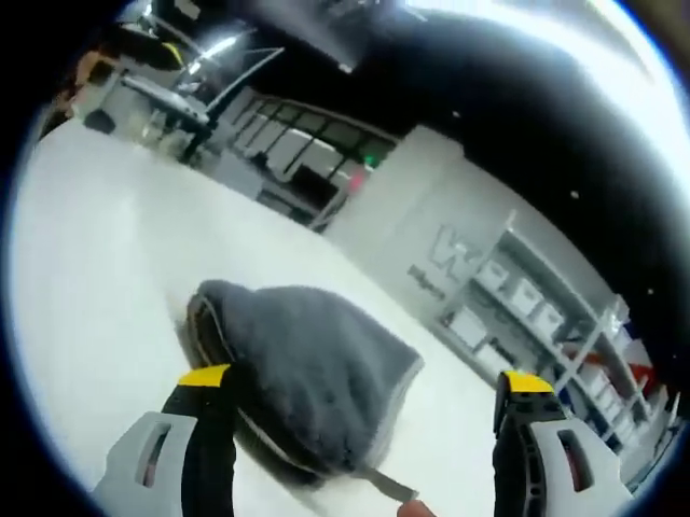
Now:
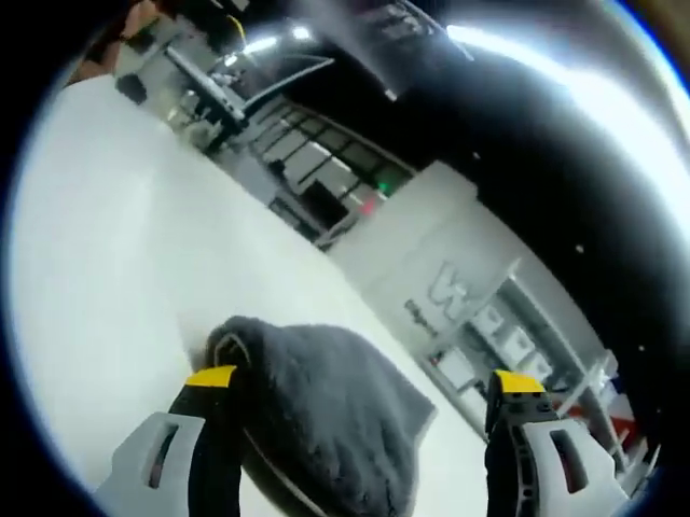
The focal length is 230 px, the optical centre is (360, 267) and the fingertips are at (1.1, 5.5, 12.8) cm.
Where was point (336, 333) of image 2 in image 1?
[311, 292]
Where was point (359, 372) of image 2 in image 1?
[330, 324]
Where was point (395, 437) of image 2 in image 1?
[364, 381]
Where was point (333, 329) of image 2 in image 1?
[308, 289]
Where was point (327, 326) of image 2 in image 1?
[302, 287]
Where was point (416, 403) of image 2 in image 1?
[396, 352]
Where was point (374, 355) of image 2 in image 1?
[351, 311]
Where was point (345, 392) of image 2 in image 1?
[310, 341]
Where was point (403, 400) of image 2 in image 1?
[382, 350]
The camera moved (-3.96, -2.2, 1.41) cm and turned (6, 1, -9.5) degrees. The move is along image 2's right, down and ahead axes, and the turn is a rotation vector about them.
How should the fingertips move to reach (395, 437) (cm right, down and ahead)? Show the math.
In image 1: (364, 381)
Lens distortion: too large to triangulate
Depth by eye ≈ 13.1 cm
Right of the camera ≈ 2.6 cm
Down from the camera ≈ 12.3 cm
Offset = (right, down, depth) - fingertips = (2.6, 12.3, 13.1) - (1.1, 5.5, 12.8) = (1.5, 6.8, 0.3) cm
Is that point where the fingertips would close? no
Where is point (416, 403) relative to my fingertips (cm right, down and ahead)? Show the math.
In image 1: (396, 352)
Lens distortion: too large to triangulate
Depth by eye ≈ 19.6 cm
Right of the camera ≈ 5.6 cm
Down from the camera ≈ 13.6 cm
Offset = (right, down, depth) - fingertips = (5.6, 13.6, 19.6) - (1.1, 5.5, 12.8) = (4.5, 8.1, 6.8) cm
Is that point where the fingertips would close? no
